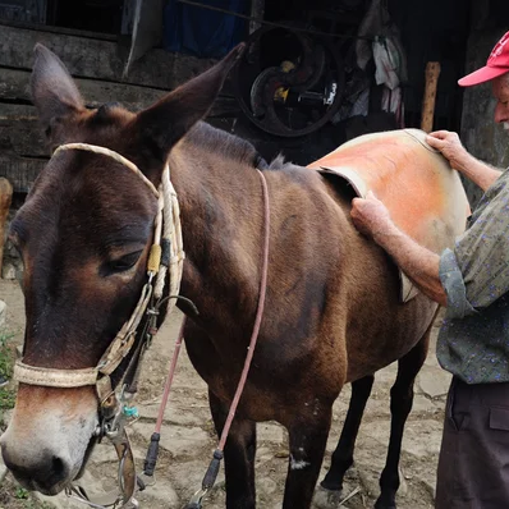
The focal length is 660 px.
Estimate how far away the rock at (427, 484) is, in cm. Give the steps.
Opposite edges: (433, 474), (433, 499)
Real size ≈ 15.0 cm
Apparent size = 499 - 474 = 25 px
Depth = focal length · real size / apparent size = 660 · 15.0 / 25 = 396.0 cm
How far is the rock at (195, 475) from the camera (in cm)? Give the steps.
Opposite edges: (173, 481), (223, 472)
Real size ≈ 29.3 cm
Apparent size = √((223 - 173)² + (481 - 472)²) = 51 px
Depth = focal length · real size / apparent size = 660 · 29.3 / 51 = 379.2 cm
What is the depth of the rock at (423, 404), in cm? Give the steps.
Opposite edges: (412, 408), (438, 408)
Real size ≈ 19.7 cm
Apparent size = 438 - 412 = 26 px
Depth = focal length · real size / apparent size = 660 · 19.7 / 26 = 500.1 cm
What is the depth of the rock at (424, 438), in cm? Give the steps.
Opposite edges: (403, 438), (441, 438)
Real size ≈ 25.4 cm
Apparent size = 441 - 403 = 38 px
Depth = focal length · real size / apparent size = 660 · 25.4 / 38 = 441.2 cm
